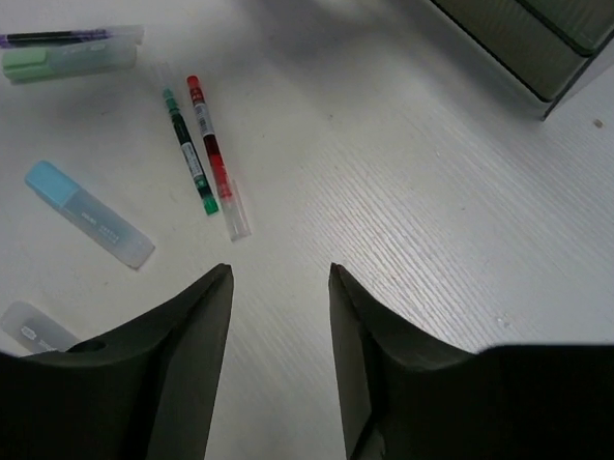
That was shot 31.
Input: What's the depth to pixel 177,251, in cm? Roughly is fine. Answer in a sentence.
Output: I'd estimate 29 centimeters.
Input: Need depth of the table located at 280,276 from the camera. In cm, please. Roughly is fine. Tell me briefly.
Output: 28 centimeters.
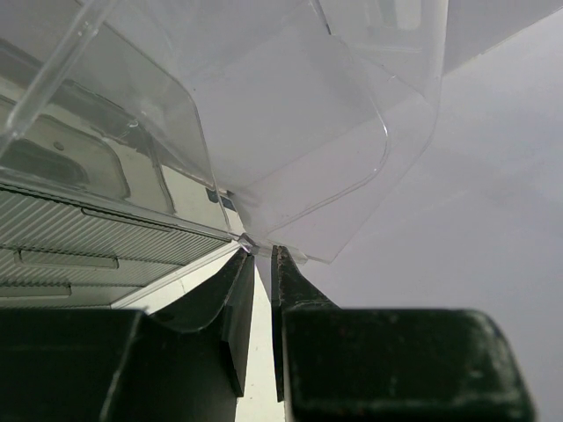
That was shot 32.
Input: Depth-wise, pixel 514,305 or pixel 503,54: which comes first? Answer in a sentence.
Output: Pixel 514,305 is the nearer one.
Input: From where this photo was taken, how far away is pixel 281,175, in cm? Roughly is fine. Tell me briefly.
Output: Estimated at 81 centimeters.
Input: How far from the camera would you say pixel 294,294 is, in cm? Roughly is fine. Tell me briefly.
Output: Roughly 9 centimeters.
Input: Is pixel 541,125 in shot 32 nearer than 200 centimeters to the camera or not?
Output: Yep.
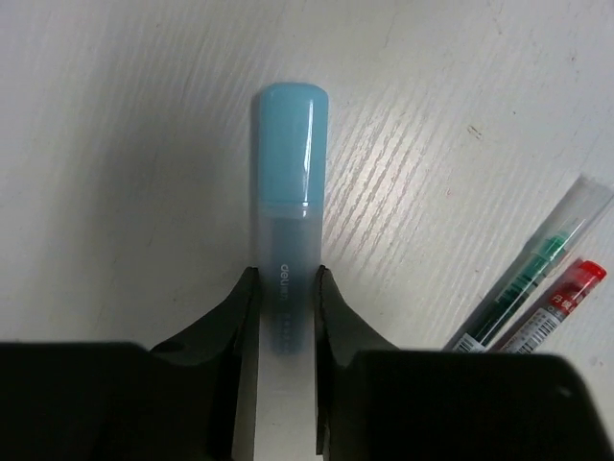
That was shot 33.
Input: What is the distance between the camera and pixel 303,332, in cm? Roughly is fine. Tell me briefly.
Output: Close to 15 centimeters.
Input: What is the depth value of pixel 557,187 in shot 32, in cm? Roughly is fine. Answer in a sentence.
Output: Its depth is about 60 centimeters.
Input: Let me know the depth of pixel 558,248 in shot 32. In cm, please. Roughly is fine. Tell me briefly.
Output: 58 centimeters, roughly.
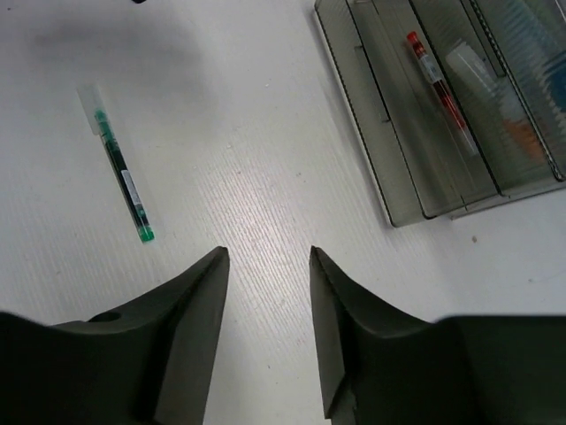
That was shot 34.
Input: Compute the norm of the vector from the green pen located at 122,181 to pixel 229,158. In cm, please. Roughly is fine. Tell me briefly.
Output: Around 9 centimeters.
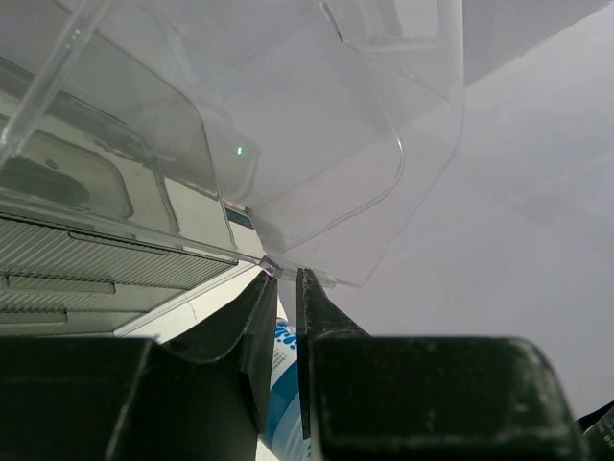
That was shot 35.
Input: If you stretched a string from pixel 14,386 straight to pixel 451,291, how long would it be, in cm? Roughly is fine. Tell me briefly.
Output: Best guess: 71 centimeters.
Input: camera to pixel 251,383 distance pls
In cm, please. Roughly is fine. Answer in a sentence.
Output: It's roughly 8 centimeters from the lens.
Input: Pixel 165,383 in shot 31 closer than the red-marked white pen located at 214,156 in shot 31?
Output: Yep.
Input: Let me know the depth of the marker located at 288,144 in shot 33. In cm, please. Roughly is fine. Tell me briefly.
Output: 13 centimeters.
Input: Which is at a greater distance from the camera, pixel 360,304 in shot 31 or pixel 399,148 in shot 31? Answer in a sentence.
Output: That's pixel 399,148 in shot 31.
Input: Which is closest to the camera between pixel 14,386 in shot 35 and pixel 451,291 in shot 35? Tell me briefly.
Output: Pixel 14,386 in shot 35.
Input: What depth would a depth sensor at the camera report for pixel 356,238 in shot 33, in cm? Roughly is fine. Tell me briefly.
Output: 15 centimeters from the camera.
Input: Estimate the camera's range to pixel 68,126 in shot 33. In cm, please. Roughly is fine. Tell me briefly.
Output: 13 centimeters, roughly.
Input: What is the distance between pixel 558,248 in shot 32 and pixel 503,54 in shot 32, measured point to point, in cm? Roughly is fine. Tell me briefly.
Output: 39 centimeters
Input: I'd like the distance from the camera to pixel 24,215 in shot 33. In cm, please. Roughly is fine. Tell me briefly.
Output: 14 centimeters from the camera.
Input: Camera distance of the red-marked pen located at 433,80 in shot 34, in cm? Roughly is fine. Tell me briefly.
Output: Approximately 35 centimeters.
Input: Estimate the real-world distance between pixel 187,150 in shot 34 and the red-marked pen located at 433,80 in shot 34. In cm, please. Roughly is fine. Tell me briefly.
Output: About 25 centimeters, straight-line.
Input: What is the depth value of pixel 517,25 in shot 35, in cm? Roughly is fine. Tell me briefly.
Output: Depth: 64 centimeters.
